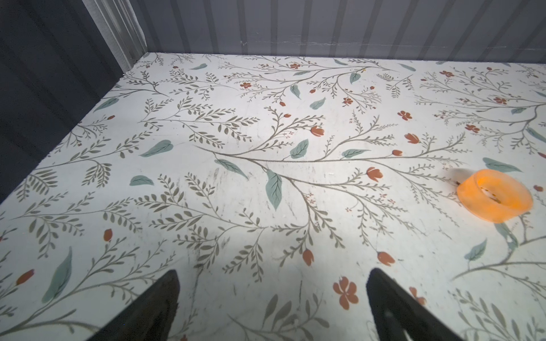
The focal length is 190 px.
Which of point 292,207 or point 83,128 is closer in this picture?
point 292,207

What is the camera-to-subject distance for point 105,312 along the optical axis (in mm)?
121

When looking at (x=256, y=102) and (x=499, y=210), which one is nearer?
(x=499, y=210)

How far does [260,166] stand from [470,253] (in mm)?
179

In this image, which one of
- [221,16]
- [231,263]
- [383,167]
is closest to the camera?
[231,263]

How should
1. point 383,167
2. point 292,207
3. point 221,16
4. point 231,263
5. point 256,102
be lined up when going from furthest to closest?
1. point 221,16
2. point 256,102
3. point 383,167
4. point 292,207
5. point 231,263

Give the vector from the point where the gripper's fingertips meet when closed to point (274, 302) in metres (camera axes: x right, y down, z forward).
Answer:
(0.002, 0.030, 0.031)

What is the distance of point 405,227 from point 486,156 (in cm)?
13.7

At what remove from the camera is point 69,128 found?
26.8 centimetres

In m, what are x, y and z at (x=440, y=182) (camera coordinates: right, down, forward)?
(0.158, 0.011, 0.181)

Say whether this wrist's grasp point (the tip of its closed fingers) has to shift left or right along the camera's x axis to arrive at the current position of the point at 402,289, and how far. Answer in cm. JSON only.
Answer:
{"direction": "right", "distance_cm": 5.3}

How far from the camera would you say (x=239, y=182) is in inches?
7.05

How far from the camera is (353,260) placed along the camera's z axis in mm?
140

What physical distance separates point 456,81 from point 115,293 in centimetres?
45.7

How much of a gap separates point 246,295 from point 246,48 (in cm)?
38.7

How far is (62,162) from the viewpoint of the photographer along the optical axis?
0.19m

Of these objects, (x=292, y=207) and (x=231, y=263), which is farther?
(x=292, y=207)

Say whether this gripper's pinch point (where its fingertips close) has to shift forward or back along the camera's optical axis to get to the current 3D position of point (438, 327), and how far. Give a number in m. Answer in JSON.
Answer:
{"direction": "back", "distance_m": 0.033}

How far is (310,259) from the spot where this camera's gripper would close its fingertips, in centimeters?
5.5

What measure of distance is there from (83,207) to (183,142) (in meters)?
0.10

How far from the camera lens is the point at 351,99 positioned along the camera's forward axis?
258 millimetres

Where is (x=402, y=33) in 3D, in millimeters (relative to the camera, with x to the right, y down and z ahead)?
(231, -229, 342)

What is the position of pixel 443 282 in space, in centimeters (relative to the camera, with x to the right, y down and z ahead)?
(11.8, 7.2, 13.2)

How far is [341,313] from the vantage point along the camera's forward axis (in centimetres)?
12.2

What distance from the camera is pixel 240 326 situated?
118mm

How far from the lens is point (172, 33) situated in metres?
0.36

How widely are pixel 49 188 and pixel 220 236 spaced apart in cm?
16.7
